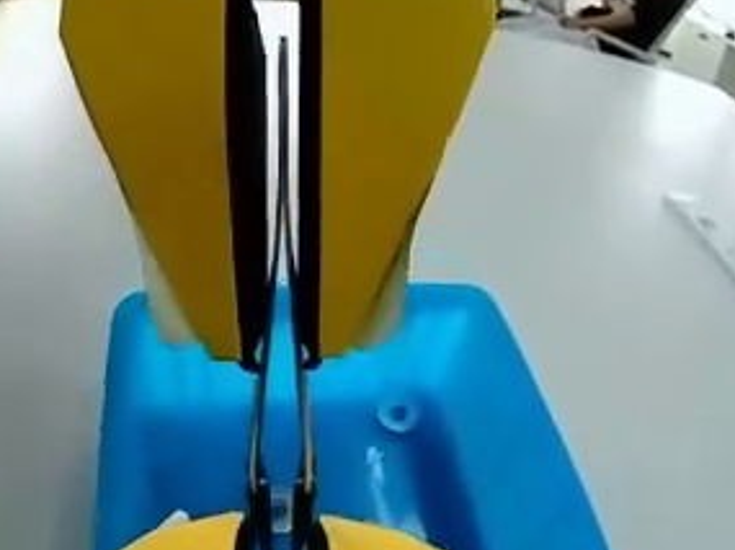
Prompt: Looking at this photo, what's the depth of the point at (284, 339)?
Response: roughly 17 centimeters

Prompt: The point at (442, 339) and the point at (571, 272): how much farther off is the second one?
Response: roughly 11 centimeters

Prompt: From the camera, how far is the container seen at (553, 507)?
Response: roughly 14 centimeters

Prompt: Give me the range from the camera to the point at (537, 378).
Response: roughly 23 centimeters

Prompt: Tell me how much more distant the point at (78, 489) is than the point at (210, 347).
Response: roughly 9 centimeters

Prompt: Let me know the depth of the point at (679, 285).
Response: roughly 31 centimeters

